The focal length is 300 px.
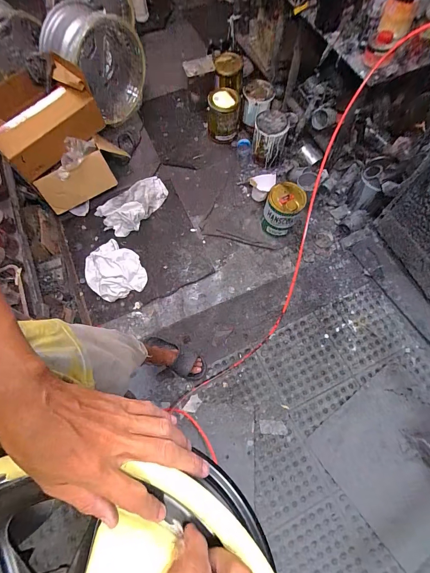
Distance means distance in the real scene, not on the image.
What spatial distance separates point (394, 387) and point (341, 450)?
316 millimetres

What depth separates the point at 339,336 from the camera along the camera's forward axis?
1.235m

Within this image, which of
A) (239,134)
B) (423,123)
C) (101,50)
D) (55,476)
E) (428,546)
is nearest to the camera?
(55,476)

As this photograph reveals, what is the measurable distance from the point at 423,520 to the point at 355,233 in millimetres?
1081

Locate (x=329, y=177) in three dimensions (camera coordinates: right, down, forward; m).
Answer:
(0.533, -0.509, 1.400)

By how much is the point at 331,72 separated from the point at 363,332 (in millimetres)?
1061

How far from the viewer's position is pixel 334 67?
3.845ft

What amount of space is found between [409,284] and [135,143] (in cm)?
143.9

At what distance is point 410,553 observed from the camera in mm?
985

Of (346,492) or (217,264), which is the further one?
(217,264)

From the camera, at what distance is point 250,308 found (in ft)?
4.289

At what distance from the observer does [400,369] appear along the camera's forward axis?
117.4 centimetres

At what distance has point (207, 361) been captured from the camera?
3.990 ft

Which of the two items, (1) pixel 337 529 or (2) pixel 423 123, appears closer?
(1) pixel 337 529

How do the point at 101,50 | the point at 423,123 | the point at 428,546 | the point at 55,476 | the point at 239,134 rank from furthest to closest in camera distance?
the point at 101,50, the point at 239,134, the point at 423,123, the point at 428,546, the point at 55,476

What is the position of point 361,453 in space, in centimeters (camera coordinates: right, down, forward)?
(52.3, 59.3, 107.3)

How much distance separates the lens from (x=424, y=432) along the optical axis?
42.41 inches

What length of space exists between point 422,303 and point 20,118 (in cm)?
183.6

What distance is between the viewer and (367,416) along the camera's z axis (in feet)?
3.636

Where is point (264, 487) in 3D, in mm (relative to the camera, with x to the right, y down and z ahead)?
(172, 703, 1051)

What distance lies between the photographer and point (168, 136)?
1599 millimetres

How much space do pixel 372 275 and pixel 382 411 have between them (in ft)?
1.839

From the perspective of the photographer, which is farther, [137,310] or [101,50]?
[101,50]
